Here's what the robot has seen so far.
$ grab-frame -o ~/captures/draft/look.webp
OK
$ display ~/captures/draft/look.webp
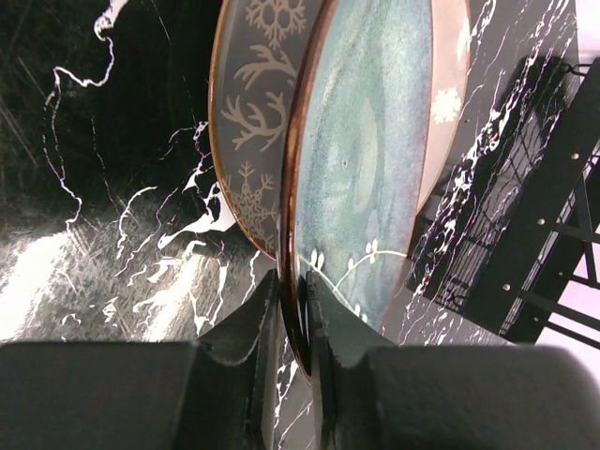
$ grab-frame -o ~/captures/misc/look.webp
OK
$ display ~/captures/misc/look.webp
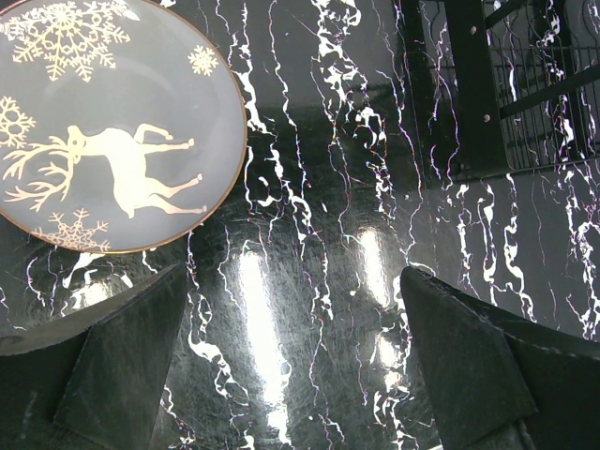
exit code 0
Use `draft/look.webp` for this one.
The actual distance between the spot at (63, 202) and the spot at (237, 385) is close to 14 centimeters.
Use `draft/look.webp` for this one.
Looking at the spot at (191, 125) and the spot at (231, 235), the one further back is the spot at (231, 235).
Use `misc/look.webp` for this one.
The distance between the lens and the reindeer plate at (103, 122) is 30 centimeters.
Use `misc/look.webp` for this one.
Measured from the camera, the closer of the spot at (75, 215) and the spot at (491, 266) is the spot at (75, 215).
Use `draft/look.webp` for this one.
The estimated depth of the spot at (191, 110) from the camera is 18 centimeters.
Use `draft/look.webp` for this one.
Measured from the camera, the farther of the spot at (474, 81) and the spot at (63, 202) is the spot at (474, 81).
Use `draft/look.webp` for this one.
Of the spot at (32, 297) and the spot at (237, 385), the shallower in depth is the spot at (237, 385).
